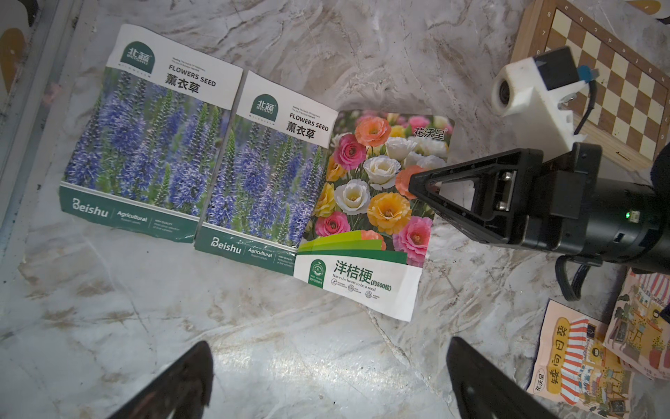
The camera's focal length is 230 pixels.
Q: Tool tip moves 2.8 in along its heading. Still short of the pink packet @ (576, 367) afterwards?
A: Yes.
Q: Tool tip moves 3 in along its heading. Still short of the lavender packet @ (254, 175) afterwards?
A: Yes.
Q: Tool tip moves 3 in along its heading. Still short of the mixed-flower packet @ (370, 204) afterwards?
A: Yes.
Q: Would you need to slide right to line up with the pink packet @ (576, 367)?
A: Yes.
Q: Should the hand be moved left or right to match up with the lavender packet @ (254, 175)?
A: Left.
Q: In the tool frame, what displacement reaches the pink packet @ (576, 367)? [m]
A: Right 0.320 m, down 0.211 m, forward 0.128 m.
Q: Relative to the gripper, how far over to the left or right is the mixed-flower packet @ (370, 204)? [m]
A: Right 0.037 m.
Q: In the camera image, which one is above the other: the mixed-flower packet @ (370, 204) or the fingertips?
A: The mixed-flower packet @ (370, 204).
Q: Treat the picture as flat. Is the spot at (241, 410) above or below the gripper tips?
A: Below.
